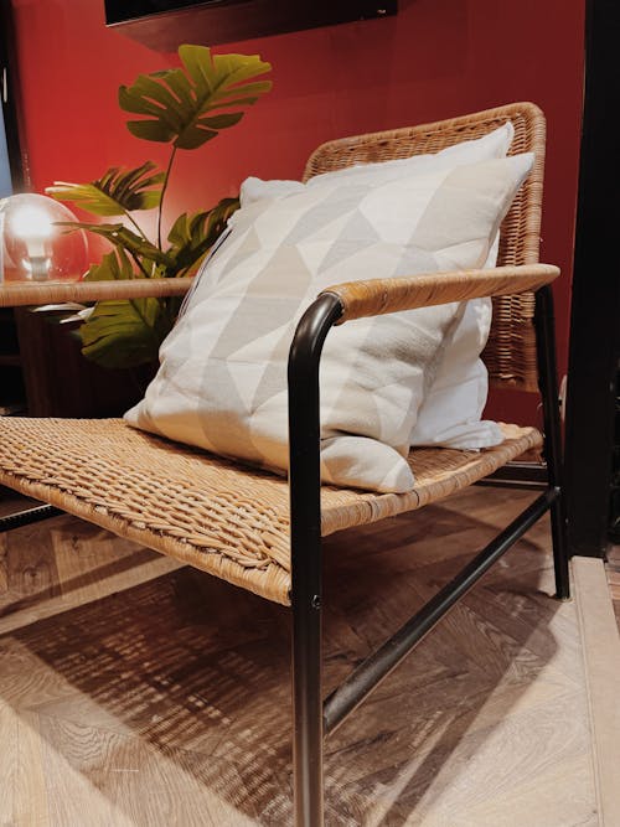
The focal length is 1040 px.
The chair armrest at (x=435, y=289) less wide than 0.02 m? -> Nope.
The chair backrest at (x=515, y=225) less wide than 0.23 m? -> Nope.
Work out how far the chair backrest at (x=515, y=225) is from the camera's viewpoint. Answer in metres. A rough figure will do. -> 1.69
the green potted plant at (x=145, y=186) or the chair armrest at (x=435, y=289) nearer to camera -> chair armrest
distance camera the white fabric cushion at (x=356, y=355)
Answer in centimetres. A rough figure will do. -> 139
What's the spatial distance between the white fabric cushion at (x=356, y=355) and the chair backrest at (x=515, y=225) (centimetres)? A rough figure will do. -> 46
